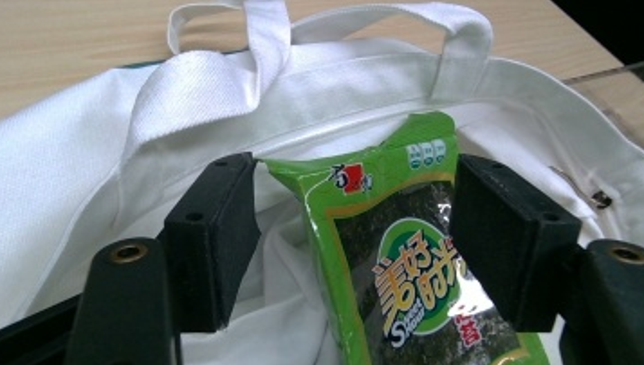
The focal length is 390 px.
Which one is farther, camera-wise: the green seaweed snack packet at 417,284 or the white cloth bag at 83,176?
the green seaweed snack packet
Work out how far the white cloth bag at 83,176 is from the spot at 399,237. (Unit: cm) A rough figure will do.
around 13 cm
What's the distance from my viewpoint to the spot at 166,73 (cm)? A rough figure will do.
around 12 cm
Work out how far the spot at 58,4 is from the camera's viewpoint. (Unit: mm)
around 274 mm
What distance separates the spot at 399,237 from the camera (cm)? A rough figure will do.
around 17 cm
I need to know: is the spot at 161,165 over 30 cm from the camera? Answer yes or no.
no
